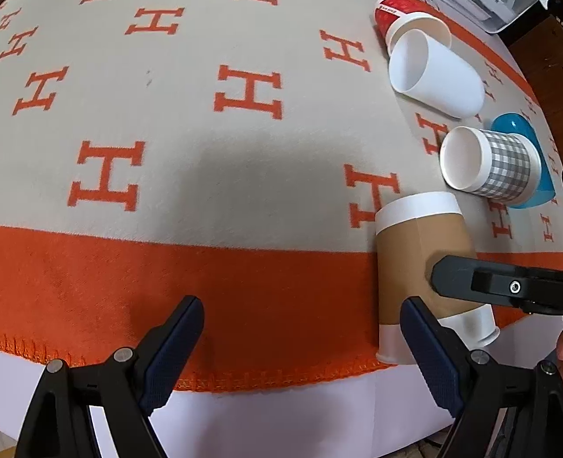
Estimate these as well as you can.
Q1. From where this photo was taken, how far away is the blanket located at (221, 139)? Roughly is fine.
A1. about 15 centimeters

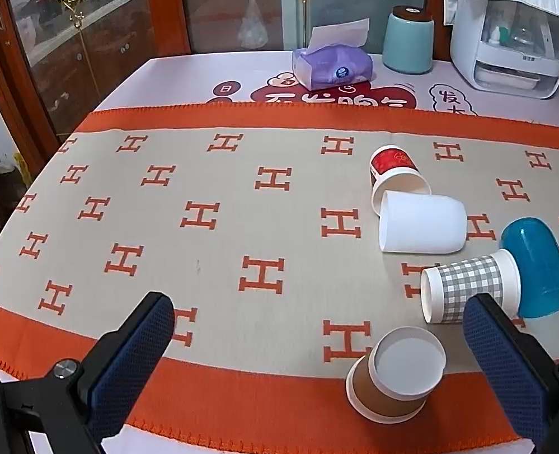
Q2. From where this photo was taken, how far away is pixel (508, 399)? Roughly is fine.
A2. about 7 centimeters

